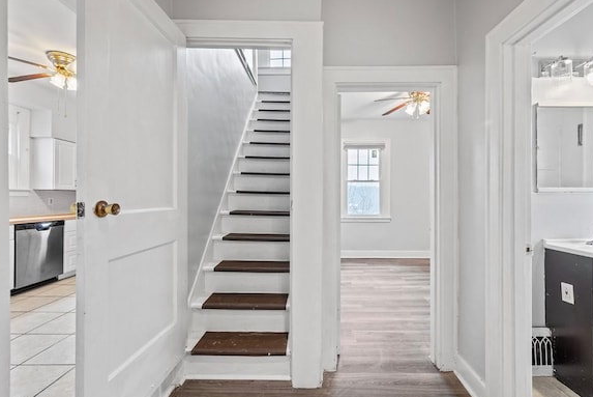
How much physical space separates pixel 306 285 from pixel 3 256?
4.58 feet

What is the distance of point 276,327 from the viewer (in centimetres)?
229

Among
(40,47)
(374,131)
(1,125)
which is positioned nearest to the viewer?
(1,125)

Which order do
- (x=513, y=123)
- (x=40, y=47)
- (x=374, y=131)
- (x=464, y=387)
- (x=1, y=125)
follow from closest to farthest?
(x=1, y=125), (x=513, y=123), (x=464, y=387), (x=40, y=47), (x=374, y=131)

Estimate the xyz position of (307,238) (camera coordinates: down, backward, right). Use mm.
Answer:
(231, -1966, 67)

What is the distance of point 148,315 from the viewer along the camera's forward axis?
161 centimetres

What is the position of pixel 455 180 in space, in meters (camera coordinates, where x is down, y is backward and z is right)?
(-0.11, -2.16, 1.02)

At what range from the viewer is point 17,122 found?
4.63m

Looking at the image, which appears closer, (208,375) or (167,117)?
(167,117)

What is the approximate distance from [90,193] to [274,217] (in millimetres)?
1915

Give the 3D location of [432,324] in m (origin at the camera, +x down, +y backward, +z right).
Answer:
(0.85, -2.30, 0.92)

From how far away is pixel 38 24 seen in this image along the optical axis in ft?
9.92

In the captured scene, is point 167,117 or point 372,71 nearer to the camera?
point 167,117

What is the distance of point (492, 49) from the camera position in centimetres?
169

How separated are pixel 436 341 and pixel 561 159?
152 cm

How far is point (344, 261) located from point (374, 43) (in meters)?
4.16

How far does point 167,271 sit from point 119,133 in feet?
2.50

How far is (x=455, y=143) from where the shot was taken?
7.05 feet

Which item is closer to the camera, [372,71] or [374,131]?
[372,71]

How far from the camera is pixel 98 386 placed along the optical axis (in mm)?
1259

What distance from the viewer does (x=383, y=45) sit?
7.16ft

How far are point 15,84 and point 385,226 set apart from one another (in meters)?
5.70

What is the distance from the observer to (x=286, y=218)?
3.00 meters
